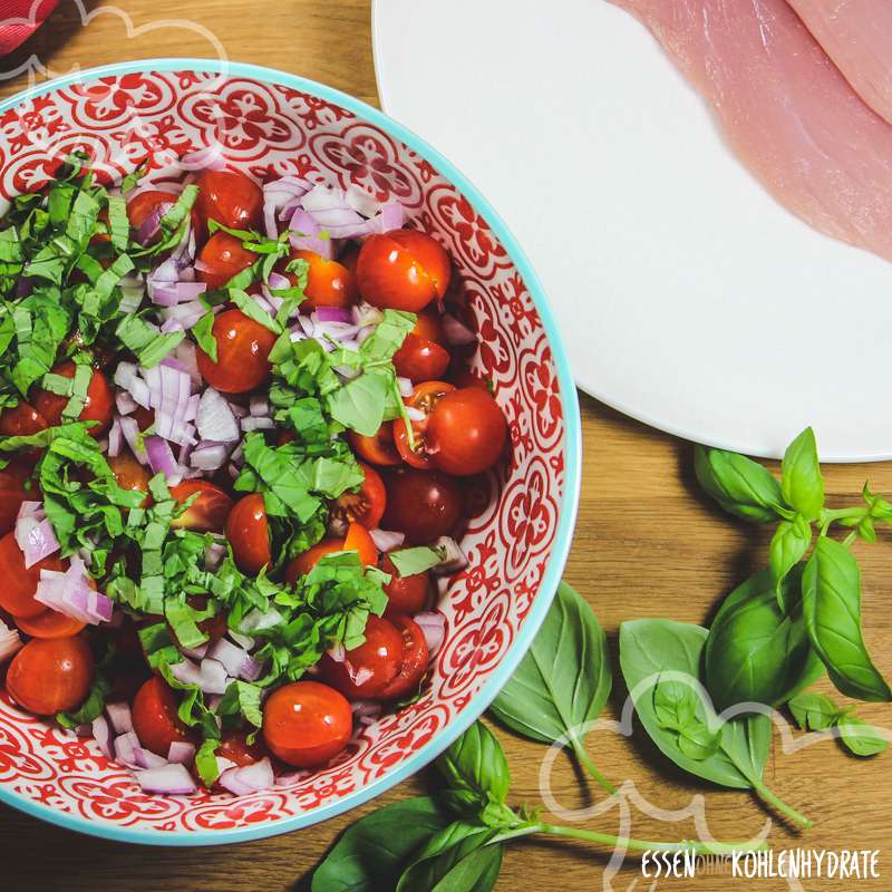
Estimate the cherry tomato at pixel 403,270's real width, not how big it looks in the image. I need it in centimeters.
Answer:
2.5
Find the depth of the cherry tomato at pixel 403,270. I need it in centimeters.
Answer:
46.7
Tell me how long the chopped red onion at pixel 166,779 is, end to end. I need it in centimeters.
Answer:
1.9
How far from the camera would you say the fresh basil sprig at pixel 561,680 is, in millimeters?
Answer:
521
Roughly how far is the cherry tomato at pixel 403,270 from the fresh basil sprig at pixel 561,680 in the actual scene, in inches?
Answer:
6.2
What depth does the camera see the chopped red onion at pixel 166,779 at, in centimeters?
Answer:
46.1
